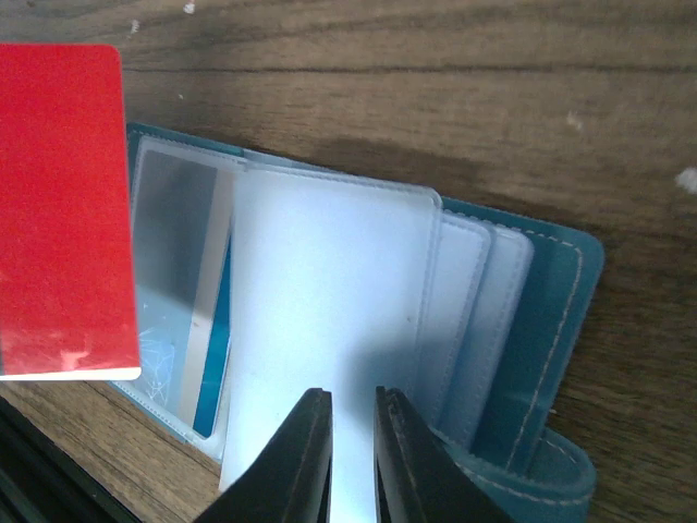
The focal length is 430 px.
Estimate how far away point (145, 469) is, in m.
0.17
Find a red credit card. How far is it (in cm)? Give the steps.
Pixel: (66, 262)
Endpoints: (69, 45), (69, 378)
Apparent span = 378 − 45 = 333 px
True span ≈ 8.3 cm
Depth = focal length × true span ÷ apparent span = 430 × 8.3 ÷ 333 = 10.7 cm
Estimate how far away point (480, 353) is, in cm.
8.7
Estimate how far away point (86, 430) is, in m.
0.19
